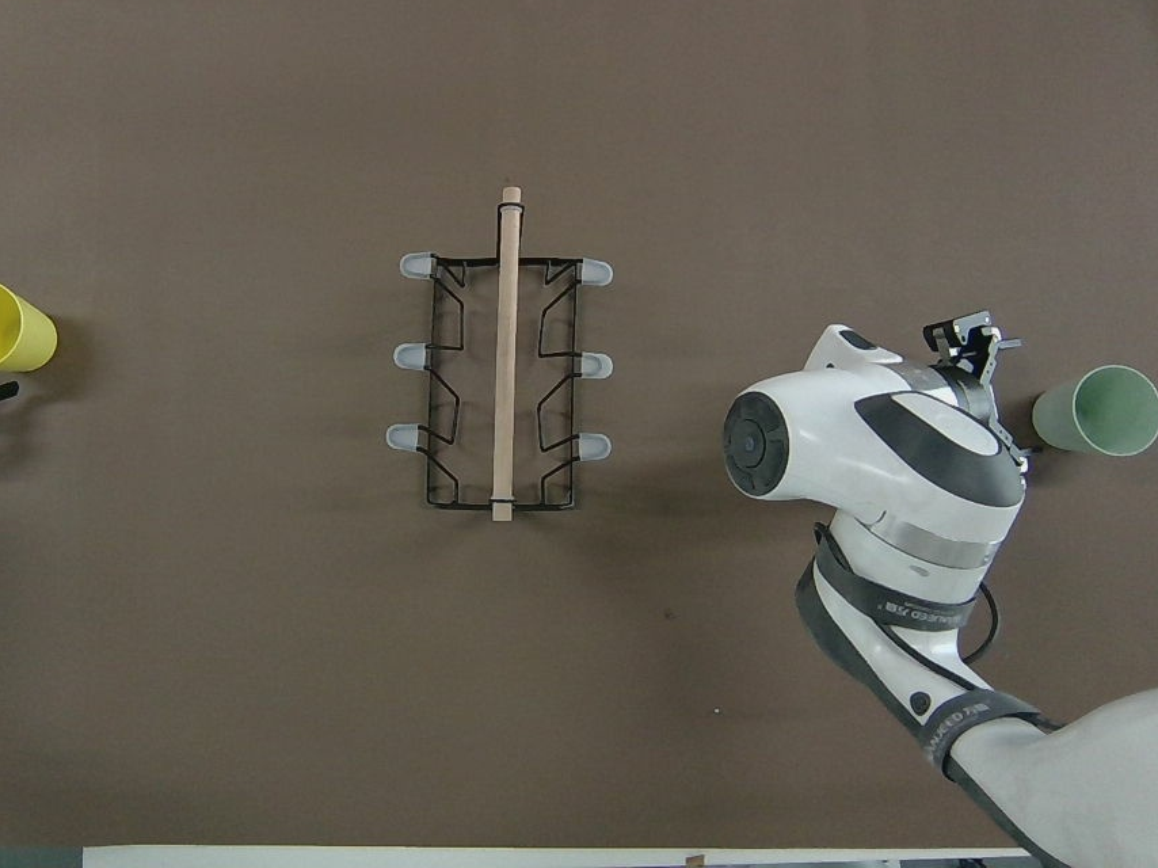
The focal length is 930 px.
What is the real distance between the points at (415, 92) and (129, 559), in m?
0.507
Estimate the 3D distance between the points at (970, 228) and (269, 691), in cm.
77.3
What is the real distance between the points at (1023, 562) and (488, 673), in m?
0.493
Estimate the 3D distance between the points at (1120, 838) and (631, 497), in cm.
48.0
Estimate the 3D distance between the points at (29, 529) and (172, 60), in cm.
45.9
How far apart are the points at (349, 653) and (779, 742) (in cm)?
38.9
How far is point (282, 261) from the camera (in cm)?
87.5
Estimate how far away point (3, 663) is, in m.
0.818
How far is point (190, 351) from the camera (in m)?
0.864
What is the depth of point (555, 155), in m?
0.884
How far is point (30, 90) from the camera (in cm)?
88.6
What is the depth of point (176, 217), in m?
0.878
